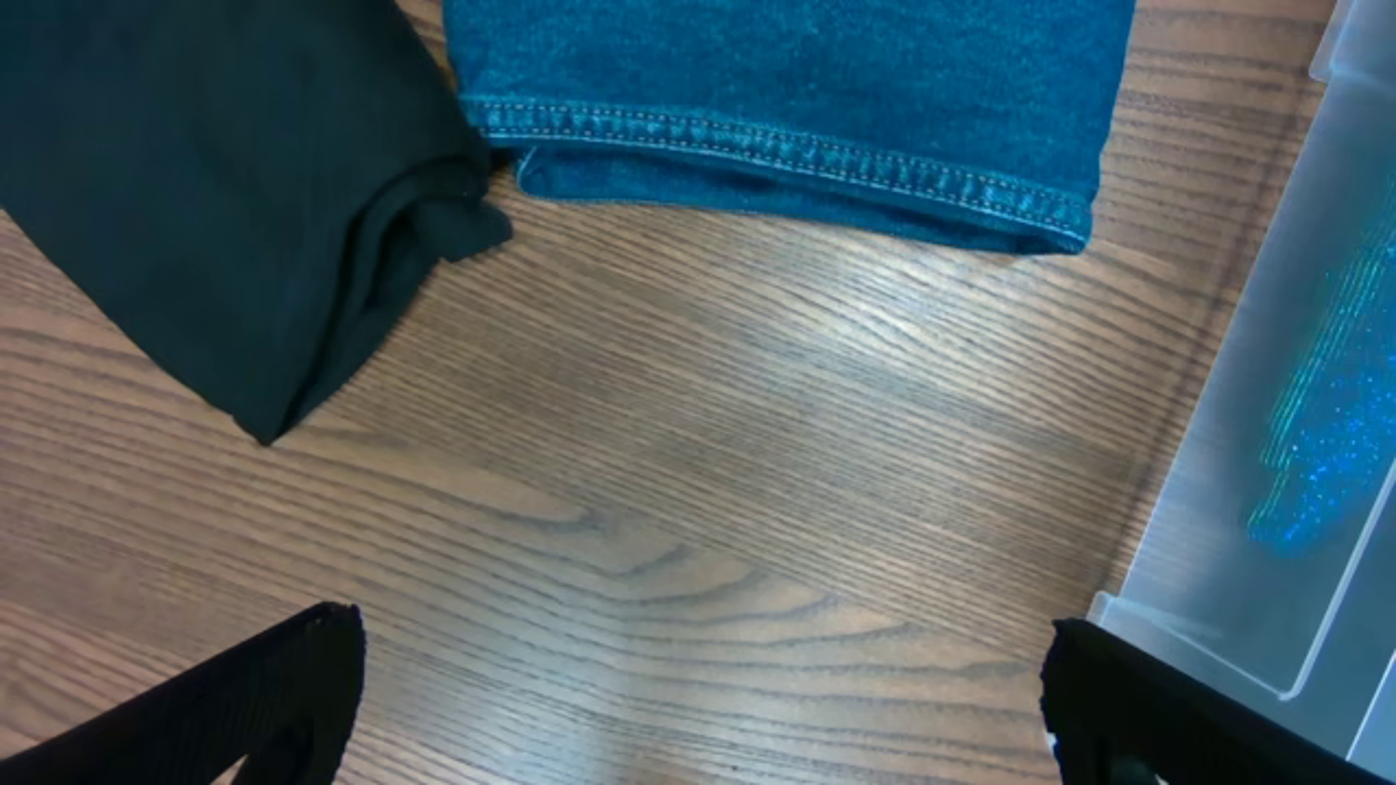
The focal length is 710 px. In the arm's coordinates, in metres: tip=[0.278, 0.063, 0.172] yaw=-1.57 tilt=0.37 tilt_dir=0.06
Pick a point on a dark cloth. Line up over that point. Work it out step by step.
Dark cloth: at (208, 197)
Spot straight below the gripper: (709, 444)
Gap right in the picture ~ -0.157 m
Gap up in the picture ~ 0.084 m
Picture right, in the arm's axes = (cos(yaw), sin(yaw)) = (cos(-1.57), sin(-1.57)) = (0.001, -1.000)
Picture up, in the arm's axes = (-sin(yaw), cos(yaw)) = (1.000, 0.001)
Move = gap right * picture right + gap up * picture up = -0.157 * (0.001, -1.000) + 0.084 * (1.000, 0.001) = (0.084, 0.157) m
Goal = tip + move = (0.278, 0.063) + (0.084, 0.157) = (0.362, 0.220) m
Length of the move = sqrt(0.084**2 + 0.157**2) = 0.178 m
Already lined up (within 0.02 m)? 0.178 >= 0.02, so no
